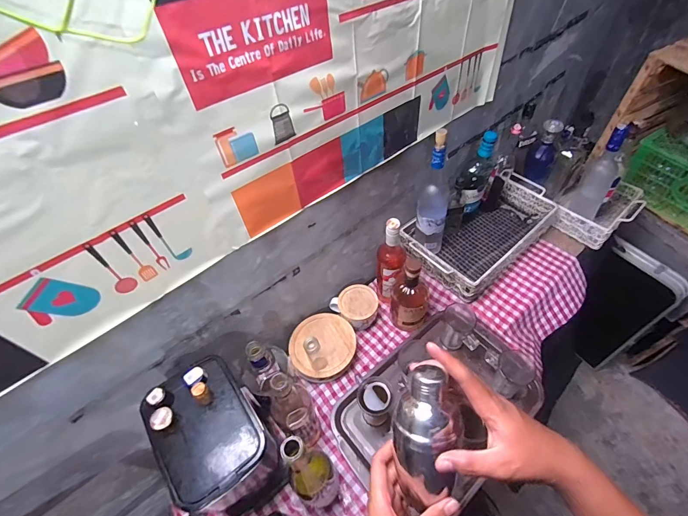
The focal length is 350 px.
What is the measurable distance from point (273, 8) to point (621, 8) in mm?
1377

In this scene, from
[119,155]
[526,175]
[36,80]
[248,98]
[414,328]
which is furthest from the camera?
[526,175]

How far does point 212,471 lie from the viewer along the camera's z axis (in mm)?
494

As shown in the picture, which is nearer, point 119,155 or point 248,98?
point 119,155

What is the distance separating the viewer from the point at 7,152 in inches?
13.61

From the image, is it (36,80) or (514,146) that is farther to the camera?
(514,146)

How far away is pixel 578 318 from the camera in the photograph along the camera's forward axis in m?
1.326

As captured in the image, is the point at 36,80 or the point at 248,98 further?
the point at 248,98

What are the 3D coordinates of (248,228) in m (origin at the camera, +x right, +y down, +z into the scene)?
(-0.156, -0.049, 0.593)

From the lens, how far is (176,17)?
0.365 meters

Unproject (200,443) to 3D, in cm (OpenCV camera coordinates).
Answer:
(-20.2, 26.4, 52.0)

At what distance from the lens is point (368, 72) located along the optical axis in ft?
1.849

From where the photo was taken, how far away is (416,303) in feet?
2.595

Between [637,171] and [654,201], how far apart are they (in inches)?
4.51

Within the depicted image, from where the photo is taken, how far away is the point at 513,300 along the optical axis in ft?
2.775

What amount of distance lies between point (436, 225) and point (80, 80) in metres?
0.709

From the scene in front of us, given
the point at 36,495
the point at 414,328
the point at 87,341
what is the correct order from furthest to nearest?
1. the point at 414,328
2. the point at 36,495
3. the point at 87,341

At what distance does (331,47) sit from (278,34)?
89mm

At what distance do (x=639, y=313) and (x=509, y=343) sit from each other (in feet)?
2.335

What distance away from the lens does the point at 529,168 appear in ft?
3.153

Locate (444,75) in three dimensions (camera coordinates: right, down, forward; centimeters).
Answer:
(20.9, -37.4, 68.8)

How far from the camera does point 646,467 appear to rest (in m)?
1.172

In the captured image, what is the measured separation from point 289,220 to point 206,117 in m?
0.242
